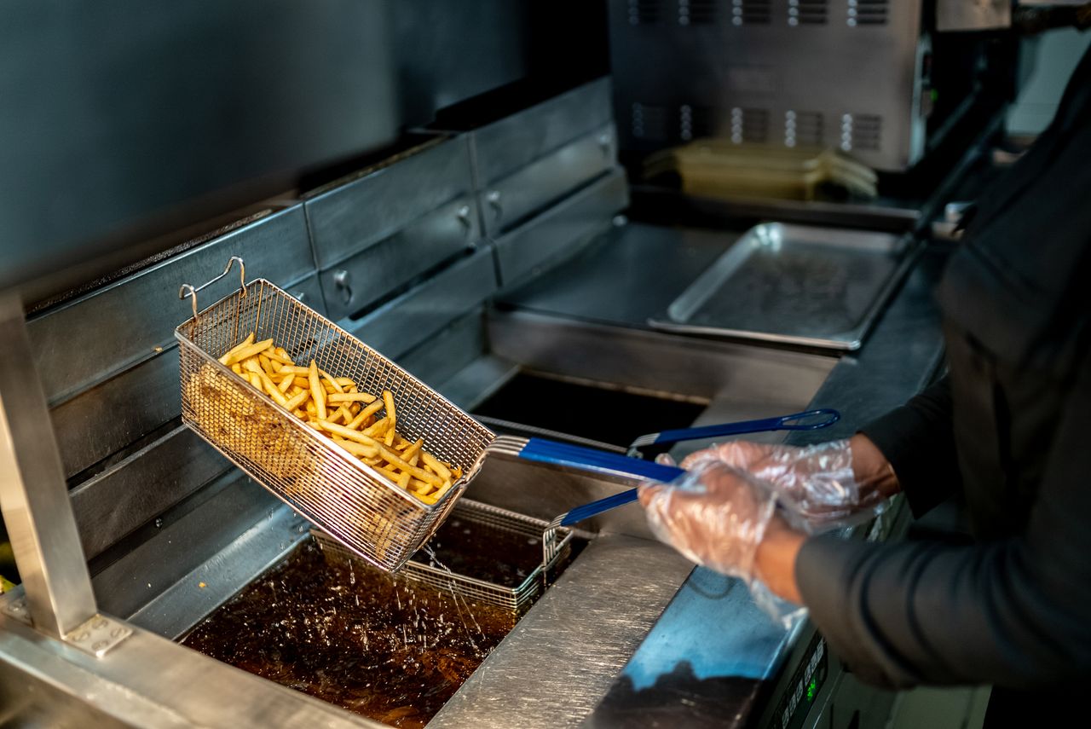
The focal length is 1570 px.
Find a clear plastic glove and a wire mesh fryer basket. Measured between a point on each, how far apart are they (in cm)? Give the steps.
Clear plastic glove: pixel (809, 479), depth ~ 152.8 cm
Wire mesh fryer basket: pixel (299, 444), depth ~ 151.4 cm
Offset across the image ~ 49.4 cm
Depth offset = 152.8 - 151.4 = 1.4 cm
Distance = sqrt(offset across the image**2 + depth offset**2) = sqrt(49.4**2 + 1.4**2) = 49.4 cm
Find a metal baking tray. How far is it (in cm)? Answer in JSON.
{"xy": [794, 286], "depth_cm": 227.3}
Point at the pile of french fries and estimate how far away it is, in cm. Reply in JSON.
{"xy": [343, 417], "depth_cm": 157.9}
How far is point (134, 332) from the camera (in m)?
1.612
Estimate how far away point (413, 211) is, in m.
2.007
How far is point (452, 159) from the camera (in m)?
2.068
